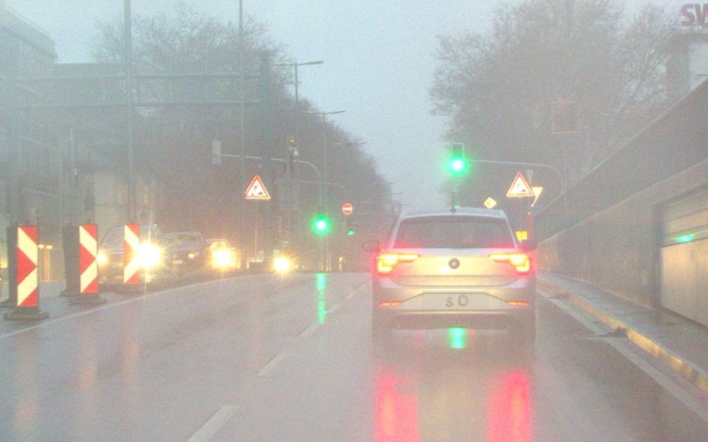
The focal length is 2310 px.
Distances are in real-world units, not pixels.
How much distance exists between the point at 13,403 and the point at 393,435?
4.53m

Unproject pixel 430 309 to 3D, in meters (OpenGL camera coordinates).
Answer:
(0.75, -0.86, -22.66)

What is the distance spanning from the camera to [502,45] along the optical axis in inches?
2860

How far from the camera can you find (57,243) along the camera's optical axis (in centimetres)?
2924

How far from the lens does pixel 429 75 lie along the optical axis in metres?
72.8

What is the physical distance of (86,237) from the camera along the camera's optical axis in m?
34.5

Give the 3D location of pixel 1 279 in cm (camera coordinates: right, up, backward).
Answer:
(-376, -62, -2479)

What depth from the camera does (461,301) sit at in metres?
22.7

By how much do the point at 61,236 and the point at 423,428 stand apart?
319 inches

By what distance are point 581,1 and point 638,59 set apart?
8.52ft

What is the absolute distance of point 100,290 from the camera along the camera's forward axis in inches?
1355

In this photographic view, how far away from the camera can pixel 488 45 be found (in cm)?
7269

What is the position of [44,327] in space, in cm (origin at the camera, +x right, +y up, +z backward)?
(-389, -134, -2927)

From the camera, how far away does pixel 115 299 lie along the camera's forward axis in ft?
113

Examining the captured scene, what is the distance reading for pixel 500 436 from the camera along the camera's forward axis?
22.7m

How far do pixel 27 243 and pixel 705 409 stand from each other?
46.3 feet
